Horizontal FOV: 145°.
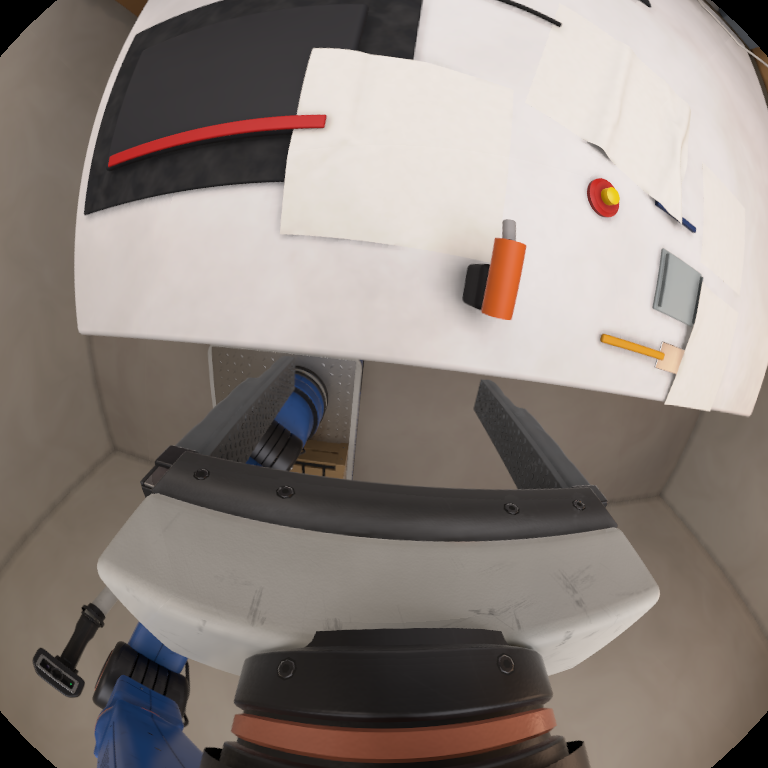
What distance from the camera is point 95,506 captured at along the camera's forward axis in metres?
0.983

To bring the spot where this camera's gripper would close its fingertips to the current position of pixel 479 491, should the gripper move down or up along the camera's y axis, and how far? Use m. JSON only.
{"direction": "down", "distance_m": 0.030}

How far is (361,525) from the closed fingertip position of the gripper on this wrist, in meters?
0.149

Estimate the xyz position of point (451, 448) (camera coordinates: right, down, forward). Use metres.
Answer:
(0.313, 0.299, 1.366)

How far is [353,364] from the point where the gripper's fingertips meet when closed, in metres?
0.733

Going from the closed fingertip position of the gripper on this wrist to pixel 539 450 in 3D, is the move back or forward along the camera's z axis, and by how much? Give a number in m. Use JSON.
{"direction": "back", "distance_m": 0.086}

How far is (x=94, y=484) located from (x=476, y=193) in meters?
2.104

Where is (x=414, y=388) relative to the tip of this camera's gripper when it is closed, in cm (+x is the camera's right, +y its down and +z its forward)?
(12.4, 1.9, 104.6)

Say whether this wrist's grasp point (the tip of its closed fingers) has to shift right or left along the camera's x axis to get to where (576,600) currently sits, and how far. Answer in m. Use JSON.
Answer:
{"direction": "right", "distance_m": 0.037}

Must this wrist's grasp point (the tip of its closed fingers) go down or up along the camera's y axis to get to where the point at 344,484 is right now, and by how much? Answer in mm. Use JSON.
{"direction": "down", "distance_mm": 26}

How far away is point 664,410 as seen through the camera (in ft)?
4.312

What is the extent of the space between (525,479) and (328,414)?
90.7 centimetres

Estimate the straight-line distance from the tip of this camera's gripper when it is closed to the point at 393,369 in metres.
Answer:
1.017

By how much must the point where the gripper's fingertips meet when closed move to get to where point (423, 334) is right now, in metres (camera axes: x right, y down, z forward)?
(0.053, -0.070, 0.214)

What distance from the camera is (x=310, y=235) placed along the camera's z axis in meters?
0.366

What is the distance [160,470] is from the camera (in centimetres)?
7.7

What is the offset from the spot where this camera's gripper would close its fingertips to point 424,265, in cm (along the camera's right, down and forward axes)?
(5.2, -16.0, 17.8)

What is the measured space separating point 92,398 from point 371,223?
6.351ft

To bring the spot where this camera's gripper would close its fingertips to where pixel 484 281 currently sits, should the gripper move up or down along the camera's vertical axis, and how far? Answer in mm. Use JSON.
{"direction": "up", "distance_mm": 119}

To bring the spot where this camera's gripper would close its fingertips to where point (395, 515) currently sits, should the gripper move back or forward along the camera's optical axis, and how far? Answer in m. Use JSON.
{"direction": "back", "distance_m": 0.141}
